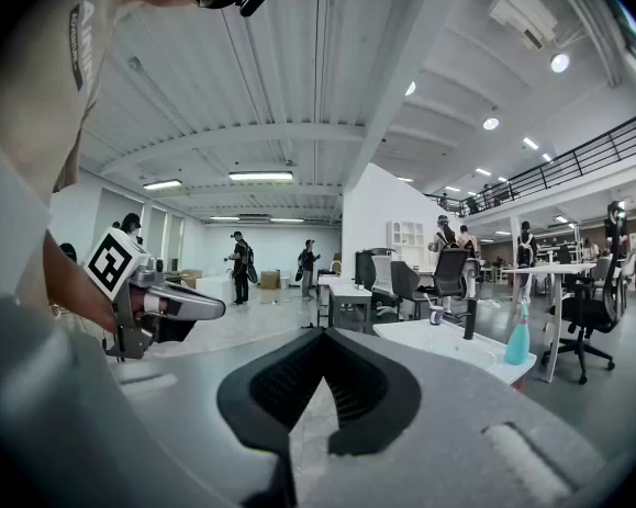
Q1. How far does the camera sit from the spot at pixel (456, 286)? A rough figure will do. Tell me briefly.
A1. The camera is 1.7 meters from the spot at pixel (456, 286).

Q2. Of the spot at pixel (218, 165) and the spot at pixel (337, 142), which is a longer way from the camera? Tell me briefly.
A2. My answer is the spot at pixel (218, 165).

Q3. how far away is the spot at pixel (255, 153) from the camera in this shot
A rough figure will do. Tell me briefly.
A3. It's about 2.4 meters away.

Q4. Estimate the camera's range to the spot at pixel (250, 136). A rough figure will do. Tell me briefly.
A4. Approximately 1.8 meters.

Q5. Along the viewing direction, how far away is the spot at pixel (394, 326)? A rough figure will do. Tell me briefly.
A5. I'd say 0.8 meters.

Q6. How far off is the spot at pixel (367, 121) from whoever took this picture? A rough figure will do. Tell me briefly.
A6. I'd estimate 1.6 meters.

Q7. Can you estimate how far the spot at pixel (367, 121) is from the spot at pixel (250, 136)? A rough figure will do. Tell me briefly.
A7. Estimated: 1.5 meters.

